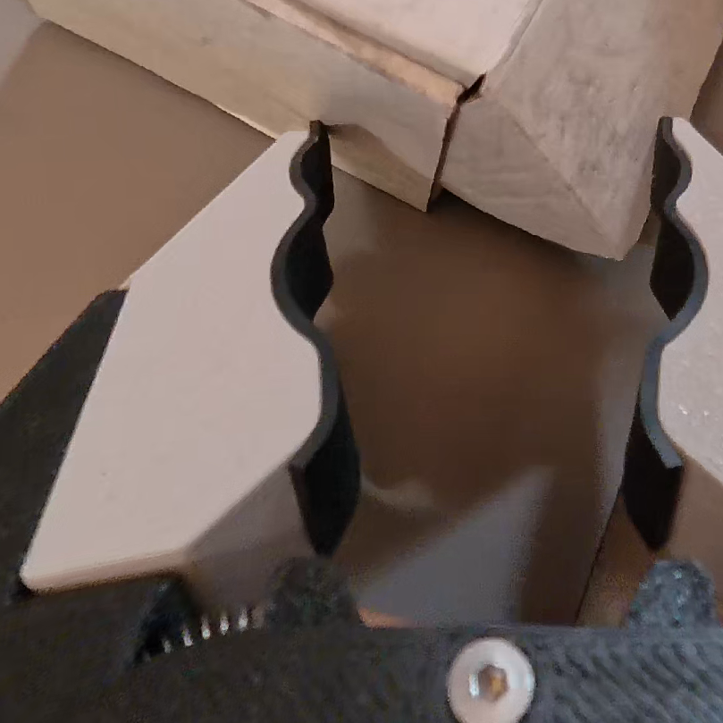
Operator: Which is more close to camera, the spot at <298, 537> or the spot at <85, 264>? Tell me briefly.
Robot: The spot at <298, 537> is nearer.
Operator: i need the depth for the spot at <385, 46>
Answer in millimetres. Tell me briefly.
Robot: That's 115 millimeters.
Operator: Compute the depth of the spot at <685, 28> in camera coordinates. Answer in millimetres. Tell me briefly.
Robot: About 142 millimeters from the camera.
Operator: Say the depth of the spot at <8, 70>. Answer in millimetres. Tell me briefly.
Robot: About 174 millimeters from the camera.
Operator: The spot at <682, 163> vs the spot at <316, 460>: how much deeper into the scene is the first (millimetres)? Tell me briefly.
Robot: Around 30 millimeters deeper.
